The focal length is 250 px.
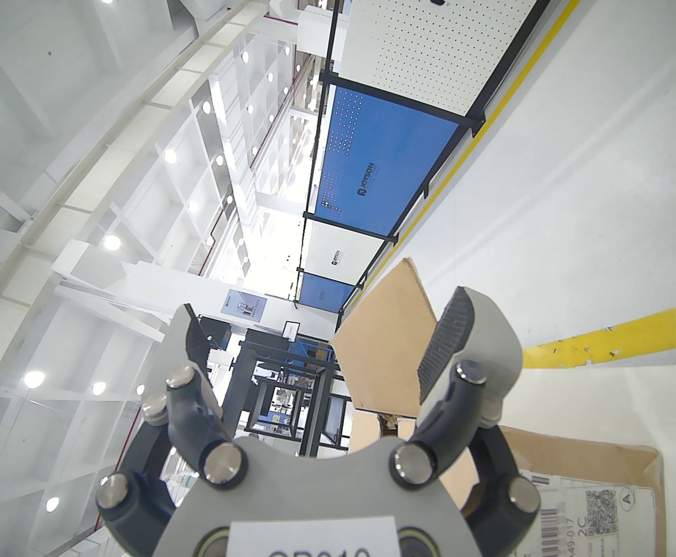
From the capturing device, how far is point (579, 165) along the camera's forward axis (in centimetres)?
92.5

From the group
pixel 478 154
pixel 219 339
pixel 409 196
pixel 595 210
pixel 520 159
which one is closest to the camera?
pixel 595 210

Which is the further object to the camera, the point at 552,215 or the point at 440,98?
the point at 440,98

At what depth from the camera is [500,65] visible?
1.49 m

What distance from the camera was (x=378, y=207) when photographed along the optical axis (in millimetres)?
2778

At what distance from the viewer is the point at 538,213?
43.02 inches

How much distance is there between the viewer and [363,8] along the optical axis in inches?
54.04

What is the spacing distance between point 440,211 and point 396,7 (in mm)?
1407

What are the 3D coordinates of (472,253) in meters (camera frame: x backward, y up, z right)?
(-1.528, 0.145, 0.846)

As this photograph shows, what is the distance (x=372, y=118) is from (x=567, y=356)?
196.3cm

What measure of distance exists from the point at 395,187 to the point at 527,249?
1.63m

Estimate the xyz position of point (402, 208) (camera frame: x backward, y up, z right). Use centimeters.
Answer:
(-274.0, 75.1, 75.0)

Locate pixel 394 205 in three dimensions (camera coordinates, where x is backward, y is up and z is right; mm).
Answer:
(-2732, 771, 656)

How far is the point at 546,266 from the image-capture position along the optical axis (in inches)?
38.61

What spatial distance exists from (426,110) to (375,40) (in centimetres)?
58.6

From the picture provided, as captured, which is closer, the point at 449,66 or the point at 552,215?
the point at 552,215

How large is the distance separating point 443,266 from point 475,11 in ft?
5.04

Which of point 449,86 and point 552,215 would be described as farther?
point 449,86

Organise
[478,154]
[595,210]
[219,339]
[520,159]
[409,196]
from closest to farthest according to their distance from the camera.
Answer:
1. [595,210]
2. [520,159]
3. [478,154]
4. [409,196]
5. [219,339]

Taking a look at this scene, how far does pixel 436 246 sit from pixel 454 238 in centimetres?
27.6

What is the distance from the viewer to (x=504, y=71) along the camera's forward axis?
1513 mm

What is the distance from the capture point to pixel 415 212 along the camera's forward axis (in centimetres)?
278.8

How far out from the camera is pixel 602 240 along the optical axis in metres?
0.78
